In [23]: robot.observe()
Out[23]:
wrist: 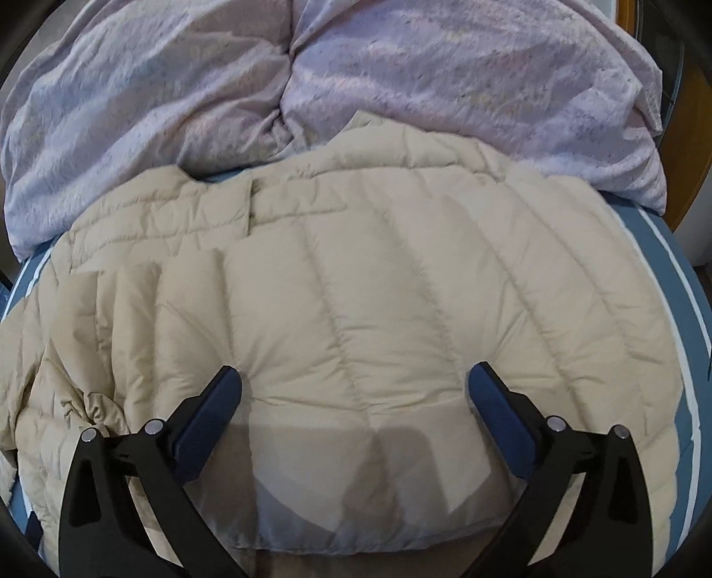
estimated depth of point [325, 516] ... 7.5 cm
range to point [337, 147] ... 19.0 cm
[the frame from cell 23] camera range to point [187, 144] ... 20.4 cm
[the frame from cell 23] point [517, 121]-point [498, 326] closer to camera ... Point [498, 326]
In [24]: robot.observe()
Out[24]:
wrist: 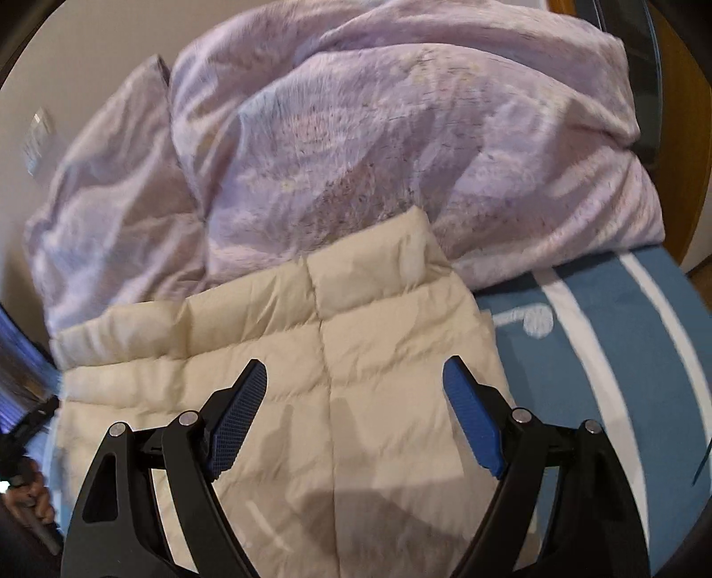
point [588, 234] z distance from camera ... 18.7 cm
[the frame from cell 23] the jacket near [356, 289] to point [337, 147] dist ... 12.3 cm
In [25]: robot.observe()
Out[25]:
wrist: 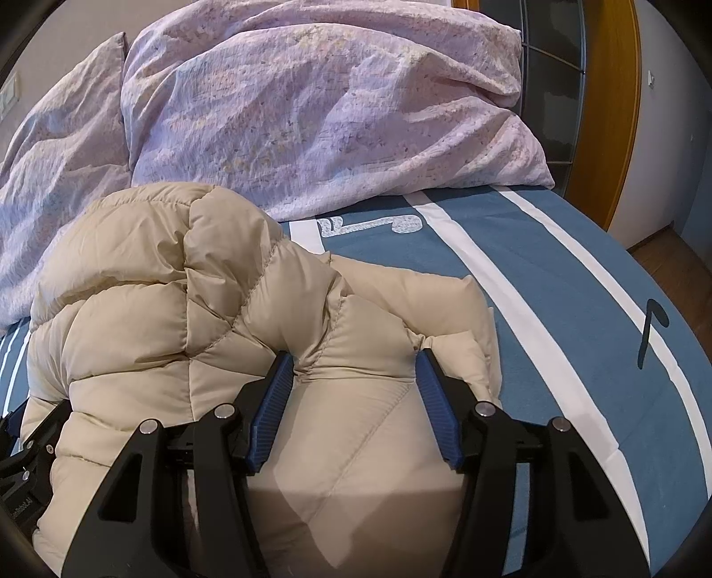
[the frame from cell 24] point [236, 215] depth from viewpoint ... 24.7 cm
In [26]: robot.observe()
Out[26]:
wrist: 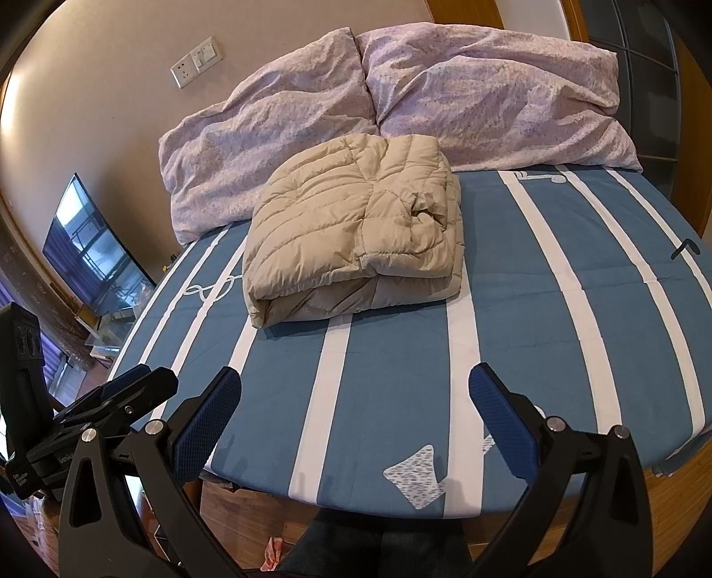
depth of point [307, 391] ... 24.7 cm
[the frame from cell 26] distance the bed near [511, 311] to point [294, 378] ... 22.2 cm
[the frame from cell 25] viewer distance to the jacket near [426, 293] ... 12.5 cm
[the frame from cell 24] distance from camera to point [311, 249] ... 24.6 cm
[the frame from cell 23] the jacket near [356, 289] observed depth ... 13.2 cm
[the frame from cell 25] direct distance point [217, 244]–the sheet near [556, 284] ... 24.4 cm
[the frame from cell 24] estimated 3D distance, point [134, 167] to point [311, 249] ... 26.8 cm
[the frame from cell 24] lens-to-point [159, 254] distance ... 28.9 cm
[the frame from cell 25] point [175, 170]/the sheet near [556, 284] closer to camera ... The sheet near [556, 284]
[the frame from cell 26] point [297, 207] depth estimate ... 32.7 cm
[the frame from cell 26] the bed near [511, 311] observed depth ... 22.7 cm
